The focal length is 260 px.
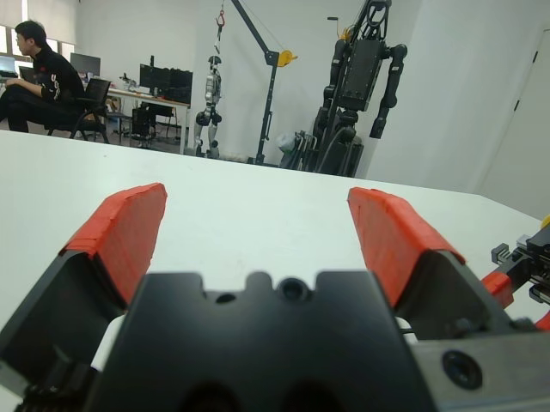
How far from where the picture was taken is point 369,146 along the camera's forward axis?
2211mm

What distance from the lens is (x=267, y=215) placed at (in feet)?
1.27

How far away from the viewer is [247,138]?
9.617ft

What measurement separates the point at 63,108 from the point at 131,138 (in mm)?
1267

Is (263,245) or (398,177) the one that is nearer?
(263,245)

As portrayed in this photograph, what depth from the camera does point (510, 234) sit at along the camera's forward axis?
51.8 centimetres

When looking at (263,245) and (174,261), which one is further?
(263,245)

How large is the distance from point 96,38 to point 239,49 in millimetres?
2059

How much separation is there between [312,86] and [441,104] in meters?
1.18

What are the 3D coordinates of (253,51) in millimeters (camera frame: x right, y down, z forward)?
(-46, -1632, 2555)

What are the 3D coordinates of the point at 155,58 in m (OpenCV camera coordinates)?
(-1.308, -2.005, 3.287)

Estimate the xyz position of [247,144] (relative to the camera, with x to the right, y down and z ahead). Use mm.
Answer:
(-132, -817, 2961)

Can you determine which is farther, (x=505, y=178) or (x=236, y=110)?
(x=236, y=110)

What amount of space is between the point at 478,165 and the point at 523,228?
2.24 m

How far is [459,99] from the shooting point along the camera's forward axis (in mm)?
2067

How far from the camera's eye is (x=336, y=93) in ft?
5.23

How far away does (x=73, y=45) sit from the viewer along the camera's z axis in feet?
10.63

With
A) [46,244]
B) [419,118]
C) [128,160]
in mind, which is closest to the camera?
[46,244]

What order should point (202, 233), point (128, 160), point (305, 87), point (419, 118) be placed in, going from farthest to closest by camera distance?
point (305, 87) → point (419, 118) → point (128, 160) → point (202, 233)

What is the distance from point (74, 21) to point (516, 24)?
14.951 feet

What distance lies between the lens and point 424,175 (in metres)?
2.34

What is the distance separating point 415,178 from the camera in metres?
2.35

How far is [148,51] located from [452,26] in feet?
10.61
